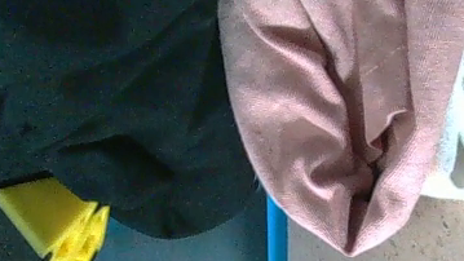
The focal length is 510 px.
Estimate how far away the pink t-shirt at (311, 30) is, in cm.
16.8
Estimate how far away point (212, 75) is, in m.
0.18
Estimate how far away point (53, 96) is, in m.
0.16
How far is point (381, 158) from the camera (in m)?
0.17
